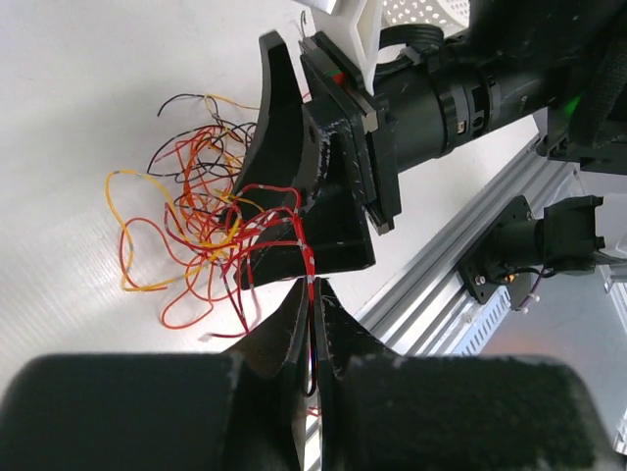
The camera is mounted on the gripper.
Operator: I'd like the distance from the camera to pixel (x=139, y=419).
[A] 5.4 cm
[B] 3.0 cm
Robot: B
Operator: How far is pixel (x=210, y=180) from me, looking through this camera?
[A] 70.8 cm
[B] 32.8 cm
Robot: B
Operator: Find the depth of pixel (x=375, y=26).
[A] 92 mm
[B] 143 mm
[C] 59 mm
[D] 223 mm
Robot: B
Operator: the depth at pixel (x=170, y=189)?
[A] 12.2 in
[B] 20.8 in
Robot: A
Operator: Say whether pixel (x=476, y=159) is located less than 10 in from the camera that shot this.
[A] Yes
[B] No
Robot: B
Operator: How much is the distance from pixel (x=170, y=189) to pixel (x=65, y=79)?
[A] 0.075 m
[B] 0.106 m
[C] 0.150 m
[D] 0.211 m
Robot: B
